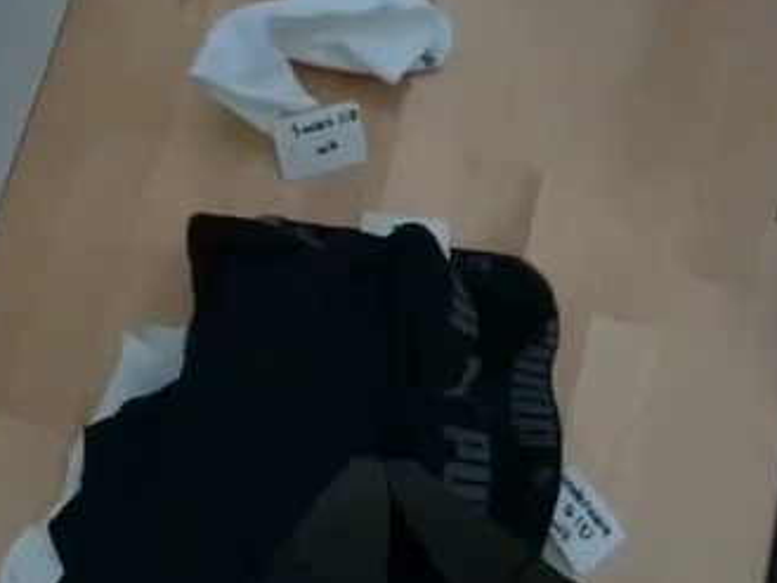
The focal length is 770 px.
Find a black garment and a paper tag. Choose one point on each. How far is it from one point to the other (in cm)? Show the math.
Black garment: pixel (371, 348), depth ≈ 35.5 cm
Paper tag: pixel (320, 135), depth ≈ 42.2 cm
Offset across the image ≈ 12.1 cm
Depth offset = 42.2 − 35.5 = 6.7 cm
Distance = √(offset across the image² + depth offset²) = √(12.1² + 6.7²) = 13.8 cm
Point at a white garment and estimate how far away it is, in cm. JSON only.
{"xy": [350, 24], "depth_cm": 41.1}
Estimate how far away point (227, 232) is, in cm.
38.1
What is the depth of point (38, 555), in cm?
37.5
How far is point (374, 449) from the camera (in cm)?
34.8
